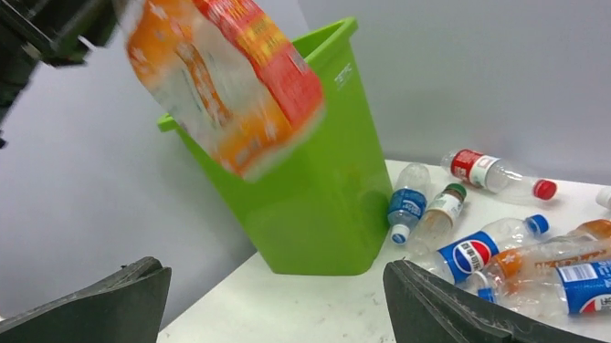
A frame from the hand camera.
<question>How far should the jaws open to grab the bottle at column 491, row 173?
(1) 0.027 m
(2) 0.128 m
(3) 0.012 m
(4) 0.058 m</question>
<answer>(4)</answer>
<question>How long is the bottle at column 491, row 173 in actual size?
(1) 0.750 m
(2) 1.440 m
(3) 0.390 m
(4) 0.203 m</question>
<answer>(4)</answer>
<question>Checking: how far is the bottle at column 491, row 173 from my camera right now?
(1) 0.494 m
(2) 0.345 m
(3) 0.705 m</question>
<answer>(3)</answer>
<question>What depth does the camera see the blue cap at column 537, row 222 at?
(1) 0.199 m
(2) 1.013 m
(3) 0.342 m
(4) 0.589 m</question>
<answer>(4)</answer>
